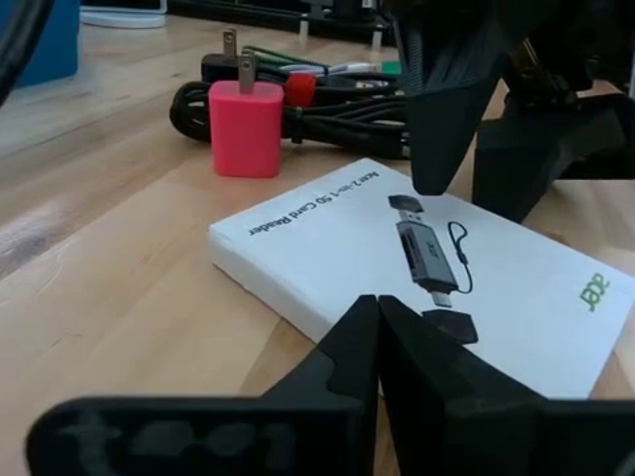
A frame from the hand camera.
Work out how far point (154, 263) is from point (430, 98). Measure in cm.
Answer:
11.2
Give me the direct distance from point (278, 377) to point (36, 340). Measure in cm.
Answer:
6.5
hey which is further back, point (492, 257) or point (278, 377)
Answer:
point (492, 257)
Depth difference? point (218, 233) vs. point (36, 340). Measure in cm.
Answer:
2.5
Depth of point (154, 263) from the viewer in cm?
Answer:
14.6
What's the distance from my viewpoint to point (214, 274) in cm?
Answer:
14.6
Estimate the camera's range to point (430, 98). Measure in cm.
Answer:
15.3
